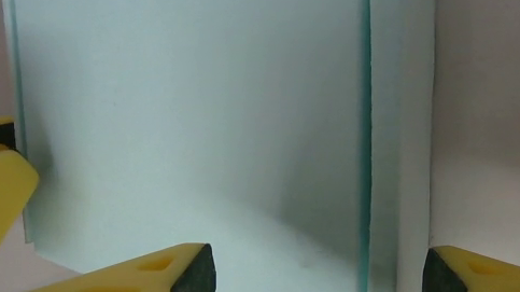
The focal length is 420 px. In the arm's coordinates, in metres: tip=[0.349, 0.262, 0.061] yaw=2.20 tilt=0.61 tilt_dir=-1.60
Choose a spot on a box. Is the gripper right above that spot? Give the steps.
Box: pixel (197, 113)
Going straight down, the gripper lands at: (333, 252)
Gap right in the picture: about -0.041 m
Gap up in the picture: about 0.031 m
Picture right, in the arm's axes = (cos(yaw), sin(yaw)) = (cos(2.20), sin(2.20)) = (-0.589, 0.808)
Picture up, in the arm's axes = (-sin(yaw), cos(yaw)) = (-0.808, -0.589)
Move = gap right * picture right + gap up * picture up = -0.041 * (-0.589, 0.808) + 0.031 * (-0.808, -0.589) = (-0.001, -0.051) m
New position = tip + move = (0.349, 0.262) + (-0.001, -0.051) = (0.348, 0.211) m
Length of the move = sqrt((-0.001)^2 + (-0.051)^2) = 0.051 m
Lined up (within 0.02 m)? 0.051 >= 0.02, so no
